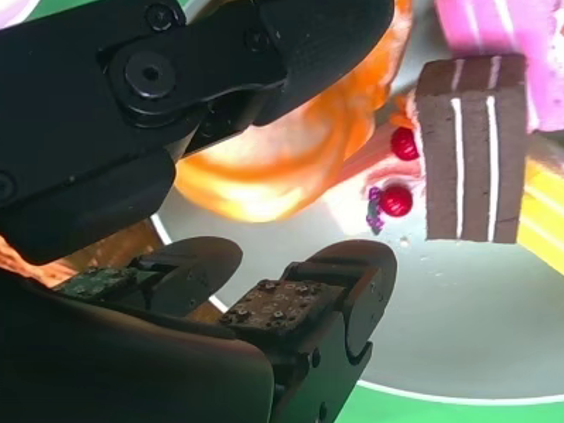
Prompt: From this photo, how wide is the chocolate block seen at <468, 98>?
Options: 1.9cm | 3.2cm
Response: 3.2cm

Prompt: Depth to the bowl seen at <484, 327>, please.
Options: 5.2cm | 24.4cm | 11.3cm
Response: 24.4cm

Prompt: I'm curious how long the chocolate block seen at <468, 98> is.
Options: 4.0cm | 6.4cm | 1.6cm | 2.5cm
Response: 6.4cm

Prompt: How far apart are the chocolate block seen at <468, 98> and the bowl seen at <484, 327> in real space, point to point?
Options: 7.0cm | 11.7cm
Response: 11.7cm

